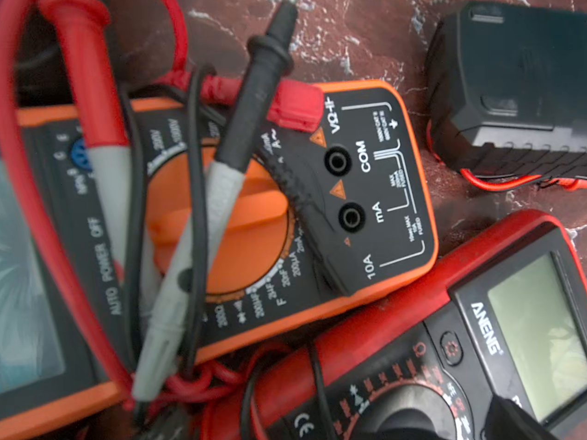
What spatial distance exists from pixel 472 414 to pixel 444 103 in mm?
114

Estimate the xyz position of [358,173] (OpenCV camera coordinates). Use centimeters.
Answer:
(2.4, -1.5, 10.9)

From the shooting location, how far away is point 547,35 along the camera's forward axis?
114 millimetres

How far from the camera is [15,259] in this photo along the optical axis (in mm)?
90

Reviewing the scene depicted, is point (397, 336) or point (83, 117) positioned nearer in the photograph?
point (83, 117)

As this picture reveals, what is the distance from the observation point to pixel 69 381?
0.09 m

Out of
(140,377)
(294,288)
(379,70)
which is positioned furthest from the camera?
(379,70)

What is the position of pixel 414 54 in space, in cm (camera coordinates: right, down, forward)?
(5.9, -7.5, 14.7)

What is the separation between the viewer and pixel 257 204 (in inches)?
3.70

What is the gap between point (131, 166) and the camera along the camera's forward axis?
0.275 feet

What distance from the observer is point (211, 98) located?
9.6 cm

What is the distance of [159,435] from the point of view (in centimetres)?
8.4

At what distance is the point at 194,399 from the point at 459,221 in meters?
0.13

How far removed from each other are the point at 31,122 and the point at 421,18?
6.14 inches

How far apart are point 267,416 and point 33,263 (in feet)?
0.25

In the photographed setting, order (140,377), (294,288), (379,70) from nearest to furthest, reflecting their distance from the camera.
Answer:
(140,377)
(294,288)
(379,70)

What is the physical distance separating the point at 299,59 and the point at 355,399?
132mm

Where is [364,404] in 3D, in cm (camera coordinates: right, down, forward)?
(2.5, 6.0, 10.2)

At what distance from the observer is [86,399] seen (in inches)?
3.48

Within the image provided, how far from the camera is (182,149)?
9.3 centimetres

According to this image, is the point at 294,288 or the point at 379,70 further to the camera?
the point at 379,70

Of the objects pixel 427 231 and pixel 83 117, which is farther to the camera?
pixel 427 231

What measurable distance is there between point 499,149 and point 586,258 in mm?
106
